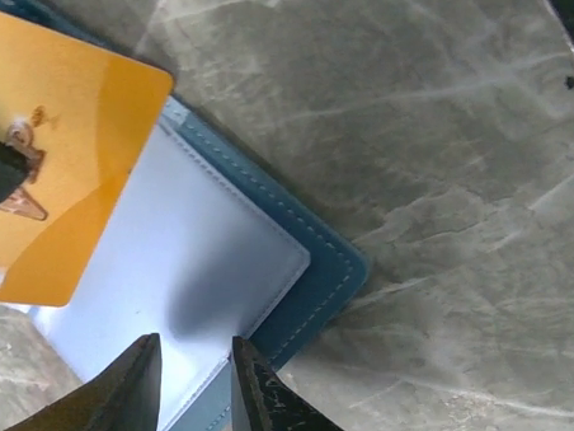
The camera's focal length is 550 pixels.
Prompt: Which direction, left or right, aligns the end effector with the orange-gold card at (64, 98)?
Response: Going by the photo, left.

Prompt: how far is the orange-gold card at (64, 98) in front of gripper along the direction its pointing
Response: That'd be 1.2 inches.

